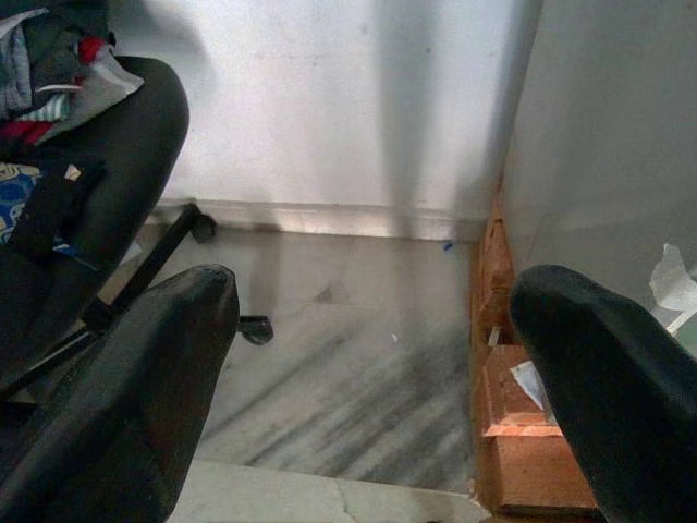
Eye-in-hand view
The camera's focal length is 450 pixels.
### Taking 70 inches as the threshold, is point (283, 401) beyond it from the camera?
nope

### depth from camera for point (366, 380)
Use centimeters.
79.4 centimeters

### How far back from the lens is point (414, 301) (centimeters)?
86.5 centimeters

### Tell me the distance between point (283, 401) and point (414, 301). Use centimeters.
30.7 centimeters

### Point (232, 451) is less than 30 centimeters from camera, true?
nope

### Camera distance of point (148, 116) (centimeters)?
53.7 centimeters

